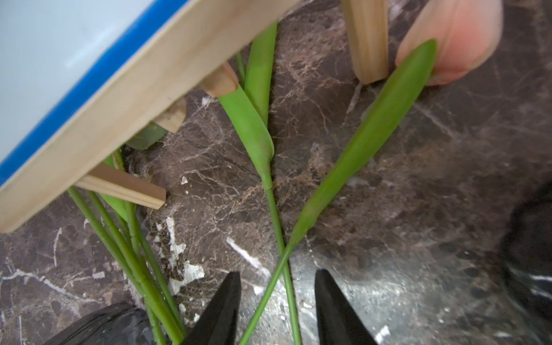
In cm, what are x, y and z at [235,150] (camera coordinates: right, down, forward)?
(-3.0, -1.6, 14.7)

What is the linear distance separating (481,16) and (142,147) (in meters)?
0.223

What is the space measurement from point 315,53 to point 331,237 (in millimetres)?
114

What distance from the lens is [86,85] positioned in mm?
67

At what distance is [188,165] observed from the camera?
0.160 m

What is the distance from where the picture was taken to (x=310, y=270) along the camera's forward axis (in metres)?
0.131

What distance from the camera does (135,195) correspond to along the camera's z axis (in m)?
0.139

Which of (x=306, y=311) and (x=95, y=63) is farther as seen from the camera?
(x=306, y=311)

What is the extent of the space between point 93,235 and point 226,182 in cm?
15.9

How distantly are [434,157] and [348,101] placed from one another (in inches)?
2.26

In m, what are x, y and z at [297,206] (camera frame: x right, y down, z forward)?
(0.016, 0.022, 0.133)

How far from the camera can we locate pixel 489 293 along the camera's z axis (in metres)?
0.103

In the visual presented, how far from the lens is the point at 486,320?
0.341 ft

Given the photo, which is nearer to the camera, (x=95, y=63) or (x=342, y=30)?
(x=95, y=63)

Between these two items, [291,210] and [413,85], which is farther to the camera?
[291,210]

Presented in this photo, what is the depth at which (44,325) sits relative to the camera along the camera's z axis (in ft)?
0.716

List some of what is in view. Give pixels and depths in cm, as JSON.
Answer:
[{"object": "pink tulip", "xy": [456, 38], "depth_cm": 8.1}]

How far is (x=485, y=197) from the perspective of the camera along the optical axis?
0.104m
